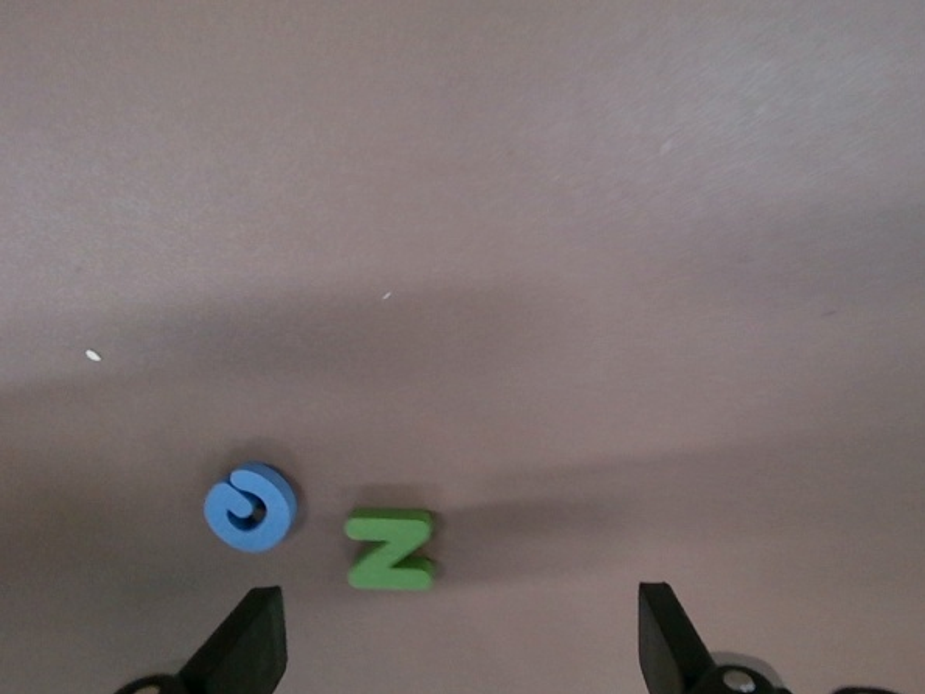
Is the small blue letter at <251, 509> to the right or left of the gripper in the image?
Left.

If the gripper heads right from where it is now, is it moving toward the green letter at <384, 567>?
No.

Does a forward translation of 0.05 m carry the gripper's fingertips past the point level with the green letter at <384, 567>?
No.

